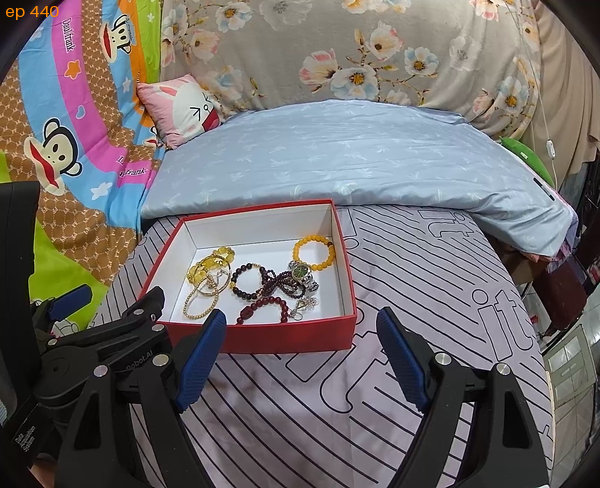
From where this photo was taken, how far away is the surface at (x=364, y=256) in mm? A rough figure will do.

311

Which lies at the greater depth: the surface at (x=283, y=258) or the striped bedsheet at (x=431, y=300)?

surface at (x=283, y=258)

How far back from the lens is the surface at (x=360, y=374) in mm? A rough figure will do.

200

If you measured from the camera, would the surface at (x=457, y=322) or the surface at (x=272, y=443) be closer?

surface at (x=272, y=443)

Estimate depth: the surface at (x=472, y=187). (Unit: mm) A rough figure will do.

373

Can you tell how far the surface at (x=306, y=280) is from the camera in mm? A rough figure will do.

272

